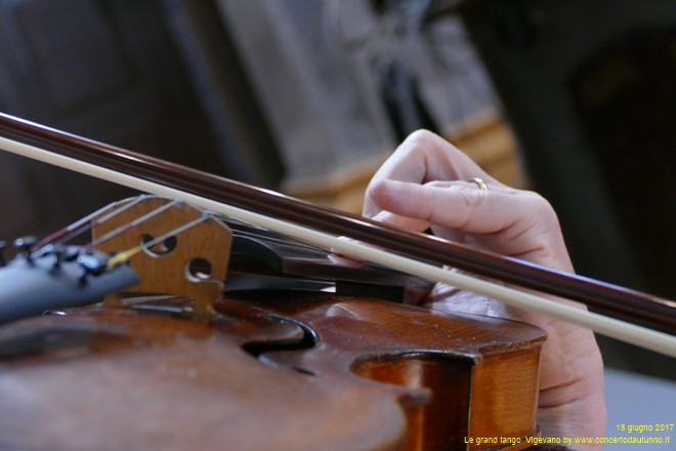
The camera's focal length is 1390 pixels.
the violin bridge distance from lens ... 42.9 cm.
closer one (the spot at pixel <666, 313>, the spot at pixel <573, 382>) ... The spot at pixel <666, 313>.
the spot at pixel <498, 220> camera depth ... 49.8 cm.
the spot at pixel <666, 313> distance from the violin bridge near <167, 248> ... 15.5 cm.
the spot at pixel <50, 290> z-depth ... 39.2 cm.
